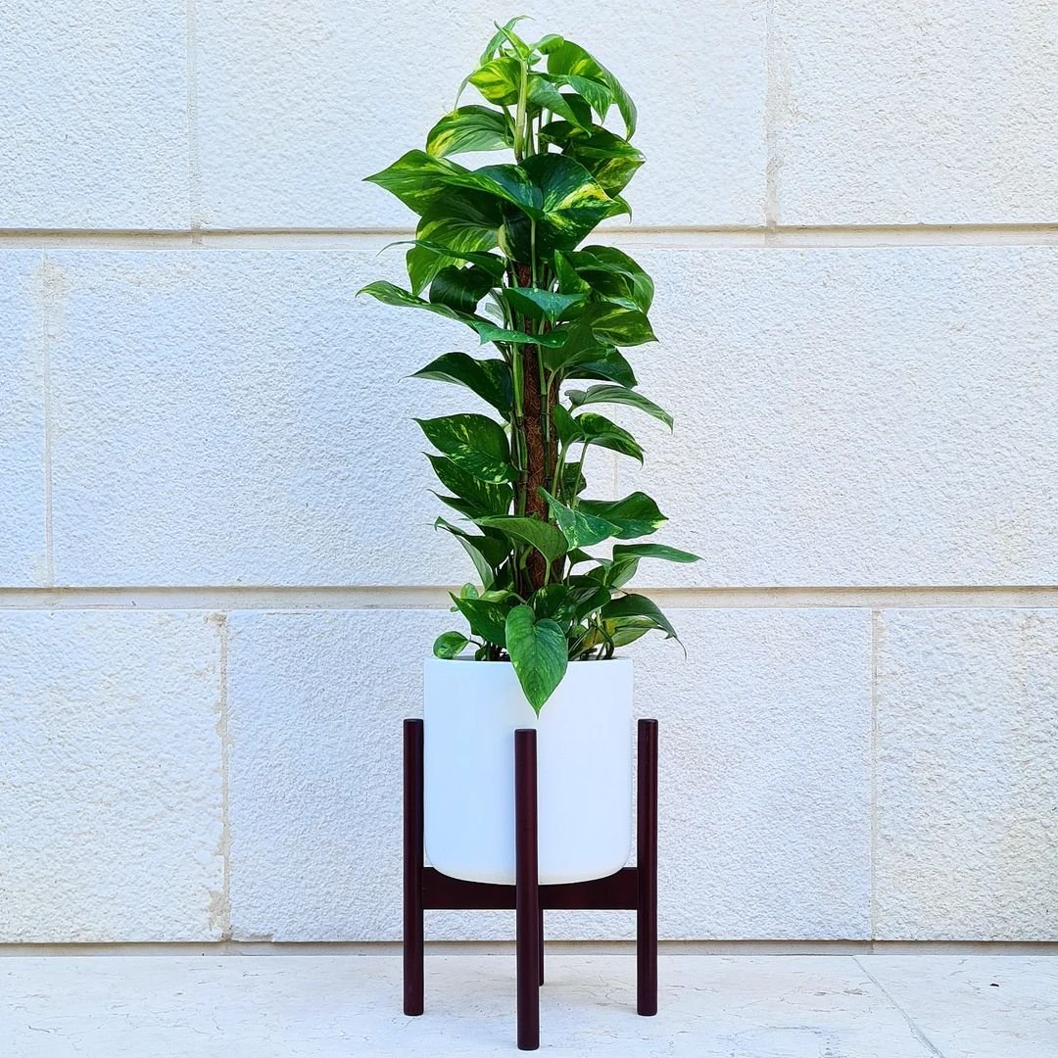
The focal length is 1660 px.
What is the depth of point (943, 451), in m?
2.34
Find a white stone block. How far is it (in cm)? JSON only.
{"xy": [715, 779], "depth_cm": 233.4}
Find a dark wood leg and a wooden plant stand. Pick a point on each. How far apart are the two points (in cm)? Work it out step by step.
Dark wood leg: at (527, 887), depth ≈ 189.5 cm
Wooden plant stand: at (528, 885), depth ≈ 189.6 cm
Gap across the image ≈ 0.3 cm
Depth gap = 189.6 - 189.5 = 0.1 cm
Distance = sqrt(gap across the image^2 + depth gap^2) = sqrt(0.3^2 + 0.1^2) = 0.3 cm
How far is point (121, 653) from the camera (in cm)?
234.3
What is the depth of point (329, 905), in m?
2.33
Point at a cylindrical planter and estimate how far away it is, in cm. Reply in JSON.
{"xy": [563, 770], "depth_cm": 193.1}
